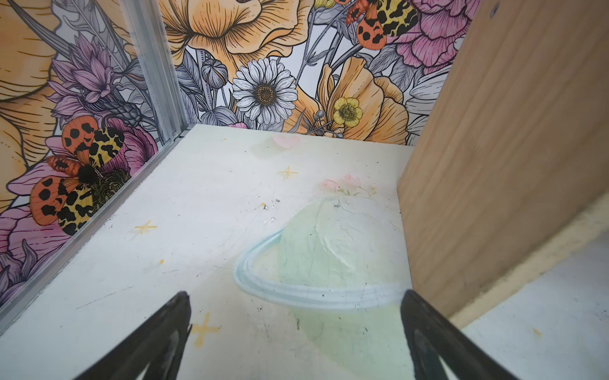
Query: If you measured straight from the small two-tier light wooden shelf at (494, 165) to the pale flower-printed tabletop at (165, 230) with a ruler, what would you get? Round it.
Result: roughly 31 centimeters
Query: Guess how far the pale flower-printed tabletop at (165, 230) is from the lens. Round it.
Result: roughly 25 centimeters
Query: How far is the point at (77, 168) from me, looking through this camera? Round it.
Result: roughly 28 centimeters
Query: Which is further into the scene, the point at (462, 302) or the point at (345, 88)?
Result: the point at (345, 88)
Query: How far does the small two-tier light wooden shelf at (494, 165) lie from the point of view of this shot? Round it.
Result: roughly 14 centimeters
Query: From the camera's point of view, which is nearer: the point at (366, 54) or the point at (464, 169)?
Result: the point at (464, 169)
